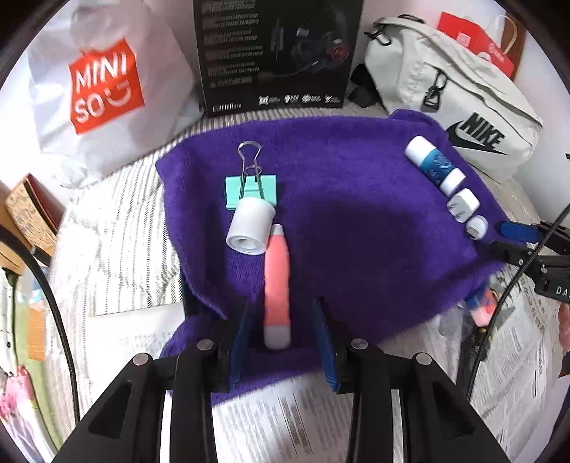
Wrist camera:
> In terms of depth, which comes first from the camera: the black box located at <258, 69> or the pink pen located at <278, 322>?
The pink pen, by the look of it.
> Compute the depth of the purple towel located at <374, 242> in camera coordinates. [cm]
Close to 16.8 centimetres.
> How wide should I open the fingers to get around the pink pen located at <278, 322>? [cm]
Probably around 1.5 centimetres.
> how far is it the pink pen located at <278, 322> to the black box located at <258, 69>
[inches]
I get 11.3 inches.
